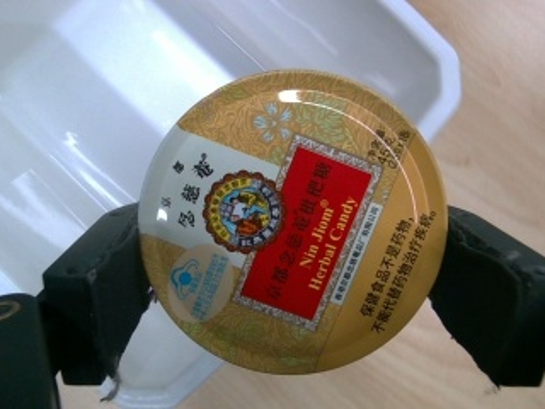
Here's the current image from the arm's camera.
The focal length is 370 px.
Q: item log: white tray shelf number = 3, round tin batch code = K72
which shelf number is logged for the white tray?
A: shelf number 3
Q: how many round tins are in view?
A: just one
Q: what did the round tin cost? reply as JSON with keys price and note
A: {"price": null, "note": "can't tell the price from the photo"}
Q: In this image, which is closer: the spot at pixel <9, 309> or the spot at pixel <125, 80>?
A: The spot at pixel <9, 309> is closer.
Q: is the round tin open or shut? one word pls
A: shut
